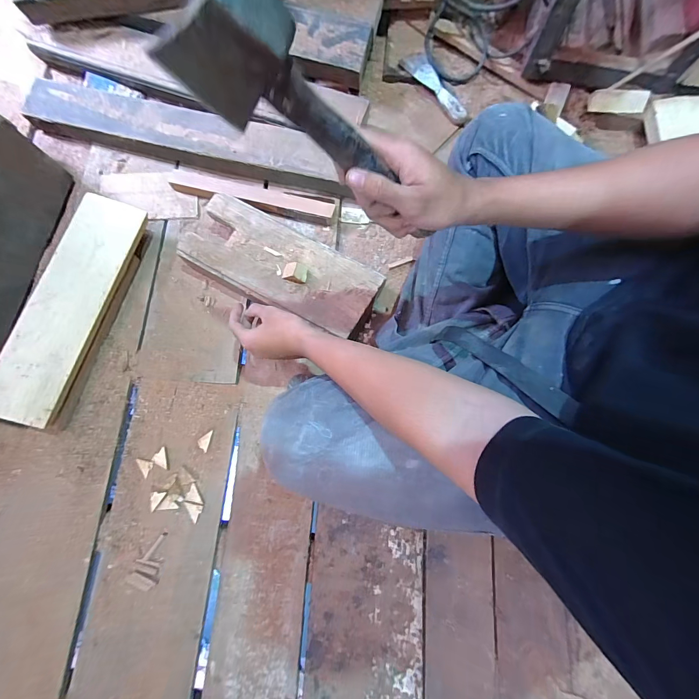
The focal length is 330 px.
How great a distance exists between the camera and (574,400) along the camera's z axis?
12.23 inches

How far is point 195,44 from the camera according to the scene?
0.208 m

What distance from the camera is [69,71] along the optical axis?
74.9 cm

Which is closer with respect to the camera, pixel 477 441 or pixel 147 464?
pixel 477 441

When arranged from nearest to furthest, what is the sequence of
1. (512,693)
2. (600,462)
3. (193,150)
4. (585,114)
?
(600,462)
(512,693)
(193,150)
(585,114)

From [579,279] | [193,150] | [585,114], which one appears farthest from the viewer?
[585,114]

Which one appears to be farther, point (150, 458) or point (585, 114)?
point (585, 114)

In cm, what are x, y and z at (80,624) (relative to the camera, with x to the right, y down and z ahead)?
(-42.0, 43.0, 51.7)

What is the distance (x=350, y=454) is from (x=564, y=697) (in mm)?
538

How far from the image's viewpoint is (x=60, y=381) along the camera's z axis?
53.2 centimetres

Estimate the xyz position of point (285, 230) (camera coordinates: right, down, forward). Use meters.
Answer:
(-0.113, -0.211, 0.589)

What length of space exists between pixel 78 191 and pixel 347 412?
754 mm

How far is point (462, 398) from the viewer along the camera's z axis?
0.849 feet

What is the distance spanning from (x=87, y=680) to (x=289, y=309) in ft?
2.091

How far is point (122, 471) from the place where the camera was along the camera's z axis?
55.5 cm

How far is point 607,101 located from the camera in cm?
70.1

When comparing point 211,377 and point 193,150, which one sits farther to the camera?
point 193,150

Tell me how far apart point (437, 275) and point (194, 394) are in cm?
46.3

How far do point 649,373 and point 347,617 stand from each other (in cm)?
51.7

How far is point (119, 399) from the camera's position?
0.585 meters

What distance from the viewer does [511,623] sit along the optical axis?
51.1 cm

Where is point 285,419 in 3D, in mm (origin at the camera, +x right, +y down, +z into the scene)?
(-68, 75, 352)

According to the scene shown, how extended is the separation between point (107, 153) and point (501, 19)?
0.934 m
